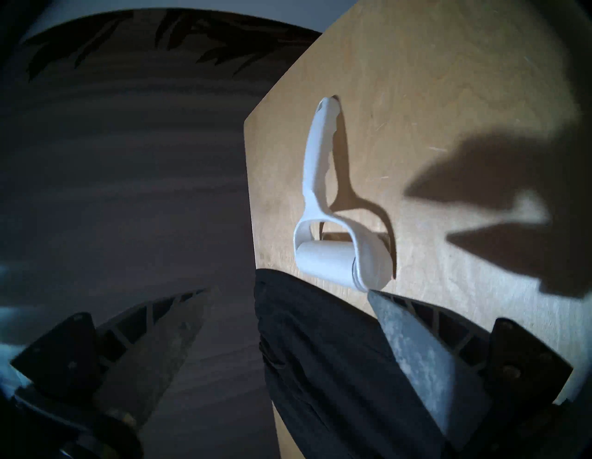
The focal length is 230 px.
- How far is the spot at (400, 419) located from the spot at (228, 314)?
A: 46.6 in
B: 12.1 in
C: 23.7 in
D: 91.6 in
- A
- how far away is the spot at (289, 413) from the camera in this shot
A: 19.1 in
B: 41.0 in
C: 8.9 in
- A
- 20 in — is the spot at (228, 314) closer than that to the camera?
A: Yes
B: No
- B
